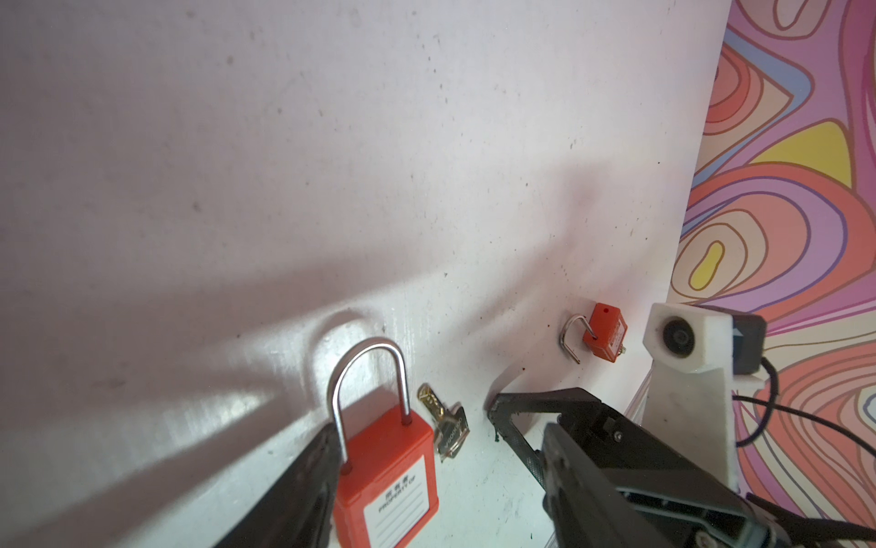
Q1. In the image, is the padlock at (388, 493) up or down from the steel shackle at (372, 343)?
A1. down

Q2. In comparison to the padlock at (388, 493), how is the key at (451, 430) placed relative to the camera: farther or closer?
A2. farther

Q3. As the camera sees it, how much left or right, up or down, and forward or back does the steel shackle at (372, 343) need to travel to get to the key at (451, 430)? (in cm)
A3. 3.0 centimetres to the right / 5.4 centimetres down / 4.9 centimetres forward

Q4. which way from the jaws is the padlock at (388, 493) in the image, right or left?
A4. left

